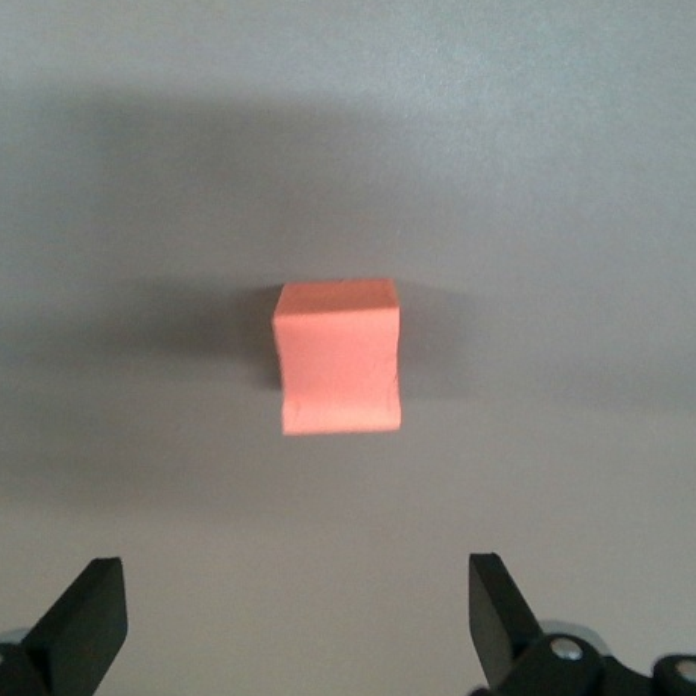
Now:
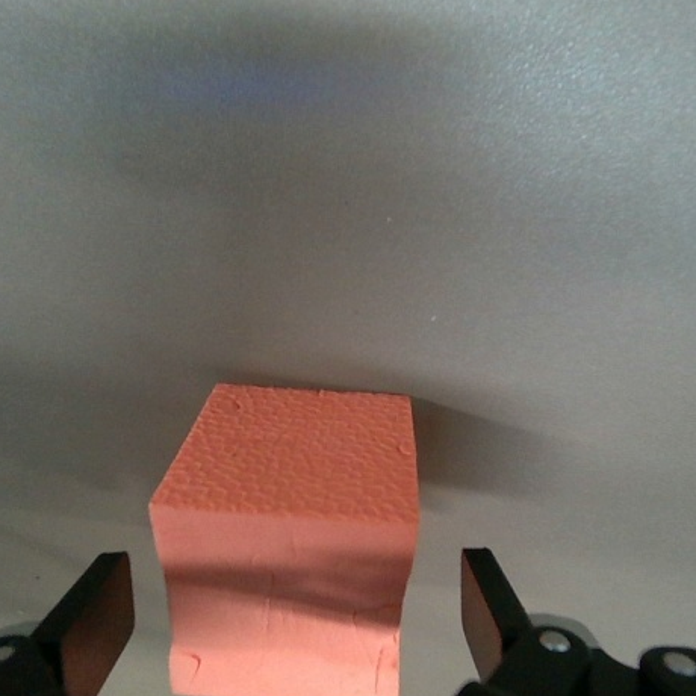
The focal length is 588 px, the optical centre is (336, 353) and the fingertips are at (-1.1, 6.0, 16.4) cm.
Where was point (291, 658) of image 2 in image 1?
[343, 400]
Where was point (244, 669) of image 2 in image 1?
[320, 411]
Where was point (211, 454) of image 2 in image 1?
[294, 304]
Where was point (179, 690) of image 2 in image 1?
[287, 431]
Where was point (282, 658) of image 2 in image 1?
[338, 401]
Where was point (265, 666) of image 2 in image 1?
[330, 407]
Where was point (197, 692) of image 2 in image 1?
[296, 430]
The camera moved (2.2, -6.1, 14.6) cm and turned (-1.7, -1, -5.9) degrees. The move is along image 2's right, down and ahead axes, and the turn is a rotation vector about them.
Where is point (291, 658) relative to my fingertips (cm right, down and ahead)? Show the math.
Same point in image 1: (343, 400)
Lens distortion: small
Without the rotation = (343, 400) rotated by (1.7, 1, 5.9) degrees = (349, 384)
Shift in y = 384 − 658 = -274 px
Pixels from centre = 384 − 353 = 31 px
Depth = (focal length × move down − pixels from centre × move ahead) / shift = (588 × (-6.1) − 31 × 14.6) / (-274) = (-3586.8 − 452.6) / (-274) = -4039.4 / (-274) = 14.7 cm
Right of the camera = (x − centre x) × depth / focal length = (291 − 336) × 14.7 / 588 = -1.1 cm
Down from the camera = (y − centre y) × depth / focal length = (658 − 353) × 14.7 / 588 = 7.6 cm
Offset = (right, down, depth) − fingertips = (-1.1, 7.6, 14.7) − (-1.1, 6.0, 16.4) = (0.0, 1.6, -1.7) cm
Between the fingers? maybe
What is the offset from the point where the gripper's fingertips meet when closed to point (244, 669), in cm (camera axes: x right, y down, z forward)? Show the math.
Same point in image 1: (320, 411)
Lens distortion: small
Without the rotation = (320, 411) rotated by (1.7, 1, 5.9) degrees = (325, 392)
Shift in y = 392 − 669 = -277 px
Pixels from centre = 392 − 353 = 39 px
Depth = (focal length × move down − pixels from centre × move ahead) / shift = (588 × (-6.1) − 39 × 14.6) / (-277) = (-3586.8 − 569.4) / (-277) = -4156.2 / (-277) = 15.0 cm
Right of the camera = (x − centre x) × depth / focal length = (244 − 336) × 15.0 / 588 = -2.3 cm
Down from the camera = (y − centre y) × depth / focal length = (669 − 353) × 15.0 / 588 = 8.1 cm
Offset = (right, down, depth) − fingertips = (-2.3, 8.1, 15.0) − (-1.1, 6.0, 16.4) = (-1.2, 2.1, -1.4) cm
Between the fingers? no
